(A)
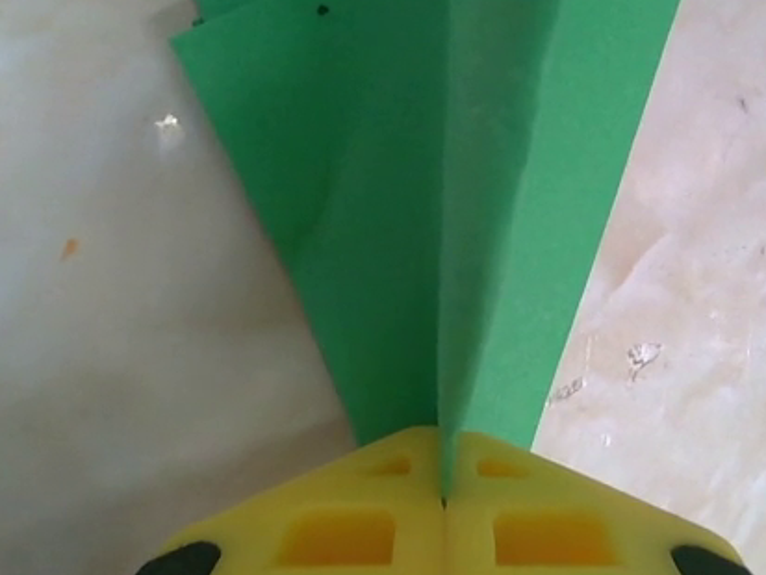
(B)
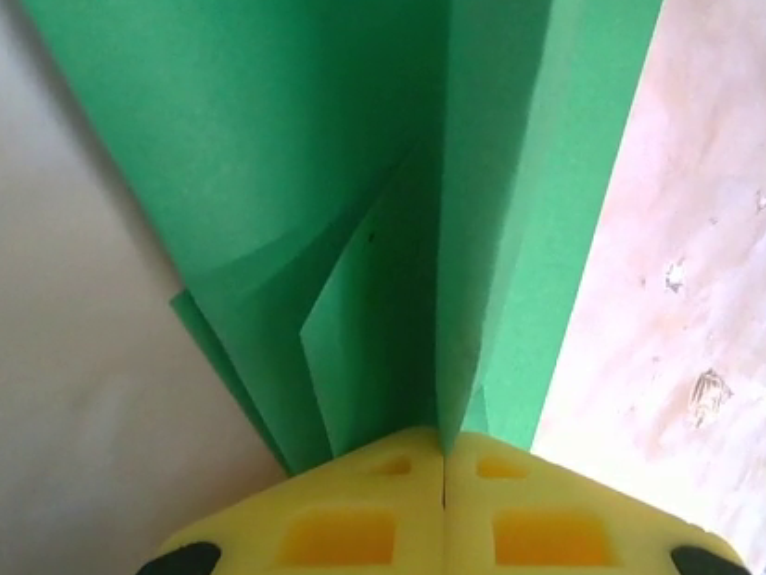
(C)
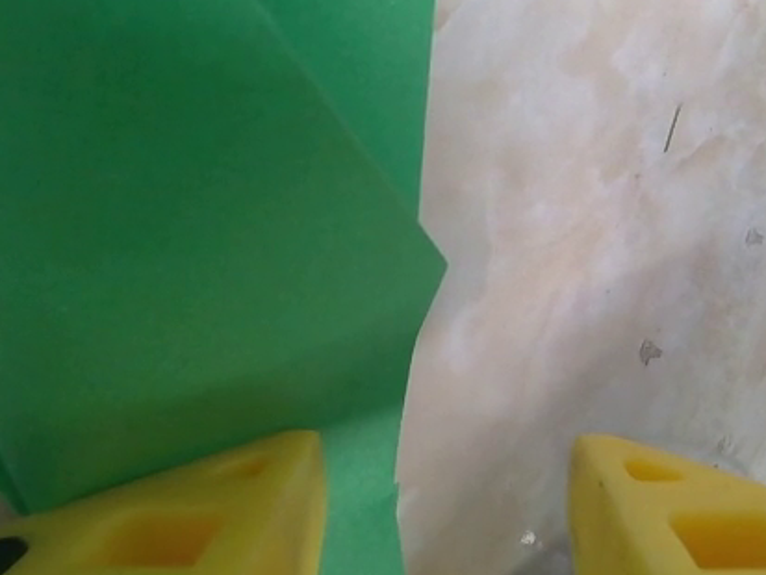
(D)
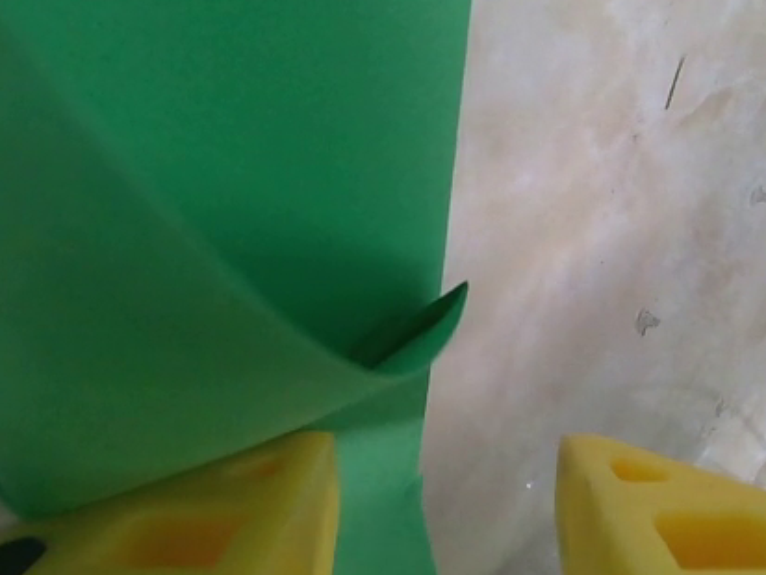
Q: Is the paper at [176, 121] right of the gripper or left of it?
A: left
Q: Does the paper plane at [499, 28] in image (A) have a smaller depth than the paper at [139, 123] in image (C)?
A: no
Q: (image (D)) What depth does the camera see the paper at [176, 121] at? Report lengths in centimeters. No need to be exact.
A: 6 cm
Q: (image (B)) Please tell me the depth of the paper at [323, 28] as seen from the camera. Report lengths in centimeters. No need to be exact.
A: 8 cm
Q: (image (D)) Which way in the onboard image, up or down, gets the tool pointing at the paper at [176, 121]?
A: up
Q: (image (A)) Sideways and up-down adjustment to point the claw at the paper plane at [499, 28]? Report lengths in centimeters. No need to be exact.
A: 1 cm to the right and 5 cm up
